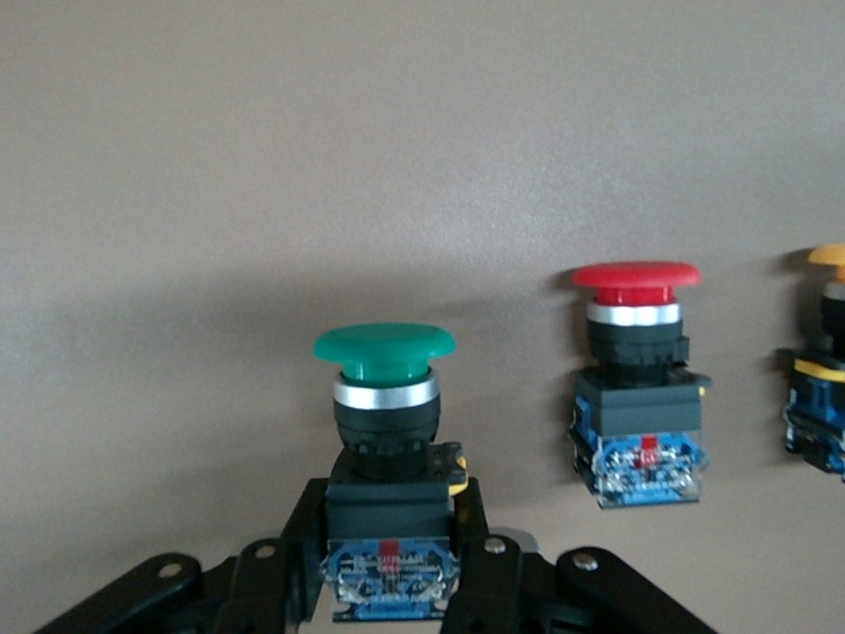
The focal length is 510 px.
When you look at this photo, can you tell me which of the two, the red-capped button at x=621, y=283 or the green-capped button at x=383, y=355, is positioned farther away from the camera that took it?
the red-capped button
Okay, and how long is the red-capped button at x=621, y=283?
35 millimetres
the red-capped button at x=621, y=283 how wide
13 millimetres
